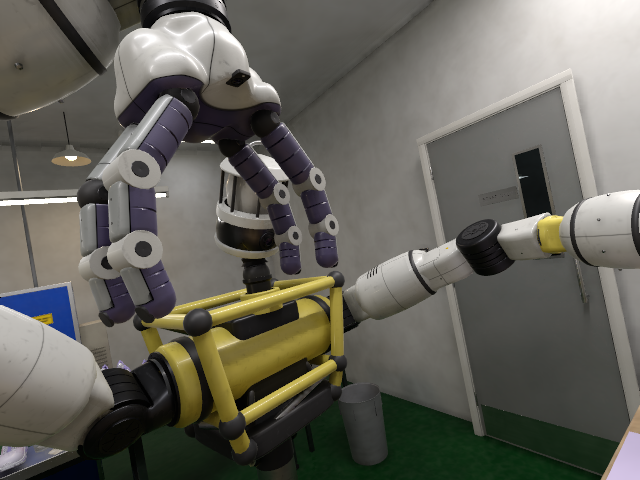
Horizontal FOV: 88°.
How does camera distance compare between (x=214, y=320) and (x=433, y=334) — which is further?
(x=433, y=334)

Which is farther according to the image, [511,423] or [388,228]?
[388,228]

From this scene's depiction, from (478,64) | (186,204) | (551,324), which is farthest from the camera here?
(186,204)

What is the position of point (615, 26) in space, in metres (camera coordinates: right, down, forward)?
(1.354, -0.978, 1.517)

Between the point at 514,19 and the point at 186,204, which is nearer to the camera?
the point at 514,19

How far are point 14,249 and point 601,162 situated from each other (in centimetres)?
439.1

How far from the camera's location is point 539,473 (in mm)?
1809

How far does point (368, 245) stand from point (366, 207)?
342 mm

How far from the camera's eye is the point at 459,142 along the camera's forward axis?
2.070 meters

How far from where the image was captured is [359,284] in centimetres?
105.4

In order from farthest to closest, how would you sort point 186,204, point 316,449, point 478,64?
point 186,204, point 316,449, point 478,64

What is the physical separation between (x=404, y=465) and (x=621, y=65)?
2432 millimetres

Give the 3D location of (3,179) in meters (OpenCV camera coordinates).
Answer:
(-2.883, -0.551, 3.016)

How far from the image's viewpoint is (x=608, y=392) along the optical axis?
1635mm

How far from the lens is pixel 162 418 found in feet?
2.120

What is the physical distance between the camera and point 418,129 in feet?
7.913

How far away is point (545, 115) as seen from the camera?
5.543 ft

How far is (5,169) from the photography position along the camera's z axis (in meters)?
3.033

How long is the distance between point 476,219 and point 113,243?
2141 mm

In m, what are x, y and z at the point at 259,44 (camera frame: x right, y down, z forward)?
(-0.420, -1.358, 2.301)

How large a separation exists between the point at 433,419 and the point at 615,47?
250.1 cm

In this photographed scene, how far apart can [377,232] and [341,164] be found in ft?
2.476

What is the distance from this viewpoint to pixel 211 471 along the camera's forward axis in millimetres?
2379
